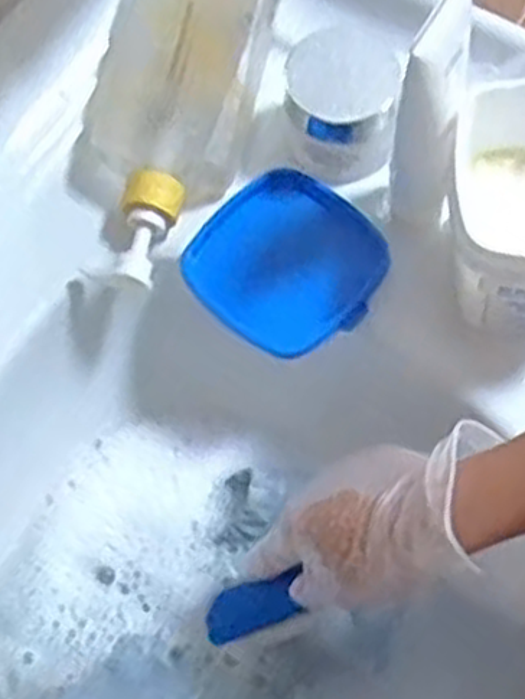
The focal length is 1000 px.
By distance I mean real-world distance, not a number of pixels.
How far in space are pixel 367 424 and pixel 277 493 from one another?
0.215 feet

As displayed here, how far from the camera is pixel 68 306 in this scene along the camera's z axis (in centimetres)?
56.4

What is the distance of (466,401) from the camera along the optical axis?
20.67 inches

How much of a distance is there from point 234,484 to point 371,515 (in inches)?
6.75

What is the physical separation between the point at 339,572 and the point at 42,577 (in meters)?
0.218

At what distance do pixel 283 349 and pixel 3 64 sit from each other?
0.218 metres

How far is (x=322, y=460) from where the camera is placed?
590 millimetres

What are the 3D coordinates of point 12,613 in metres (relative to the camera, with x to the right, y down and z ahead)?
(-0.142, 0.151, 0.573)

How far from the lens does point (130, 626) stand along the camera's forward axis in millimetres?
564

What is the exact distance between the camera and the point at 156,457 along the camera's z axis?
0.603 metres

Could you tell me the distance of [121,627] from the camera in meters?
0.563

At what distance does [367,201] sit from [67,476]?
0.239m

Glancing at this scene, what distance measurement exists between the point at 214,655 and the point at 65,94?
0.326 meters

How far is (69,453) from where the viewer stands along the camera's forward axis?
24.03 inches

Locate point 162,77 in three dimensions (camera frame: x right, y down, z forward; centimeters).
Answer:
(-5.2, -14.4, 55.9)

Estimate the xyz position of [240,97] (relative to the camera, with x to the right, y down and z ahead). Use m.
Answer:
(-0.011, -0.135, 0.561)

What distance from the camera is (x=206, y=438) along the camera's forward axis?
602mm

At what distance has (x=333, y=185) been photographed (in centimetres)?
56.6
